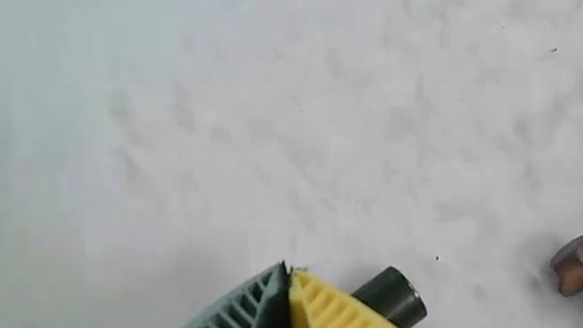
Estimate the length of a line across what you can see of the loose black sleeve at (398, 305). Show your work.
Real span ~ 1.8 cm
Edge pixels: (372, 279), (416, 323)
Apparent span = sqrt((416 - 372)**2 + (323 - 279)**2) = 62 px
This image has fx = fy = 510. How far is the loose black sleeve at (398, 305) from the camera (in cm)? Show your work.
Depth = focal length * real span / apparent span = 510 * 1.8 / 62 = 14.8 cm
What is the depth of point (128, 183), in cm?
17.9
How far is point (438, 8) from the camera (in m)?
0.20
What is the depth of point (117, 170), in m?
0.18
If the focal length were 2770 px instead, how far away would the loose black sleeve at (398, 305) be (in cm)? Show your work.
Depth = focal length * real span / apparent span = 2770 * 1.8 / 62 = 80.4 cm
